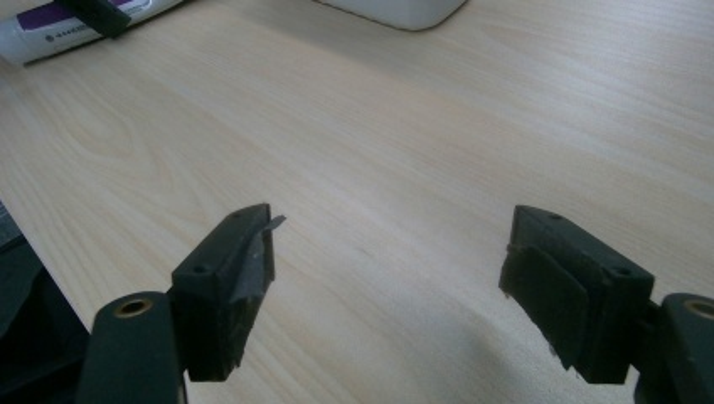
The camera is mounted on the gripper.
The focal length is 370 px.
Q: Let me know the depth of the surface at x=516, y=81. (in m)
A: 0.19 metres.
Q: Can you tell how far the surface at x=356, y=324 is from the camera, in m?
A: 0.14 metres.
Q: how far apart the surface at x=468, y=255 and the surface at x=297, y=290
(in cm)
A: 7 centimetres.
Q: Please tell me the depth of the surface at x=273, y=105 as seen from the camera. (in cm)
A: 21 centimetres.
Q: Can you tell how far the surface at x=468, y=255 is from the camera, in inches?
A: 6 inches.
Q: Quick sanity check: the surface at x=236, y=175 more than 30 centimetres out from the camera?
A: No.
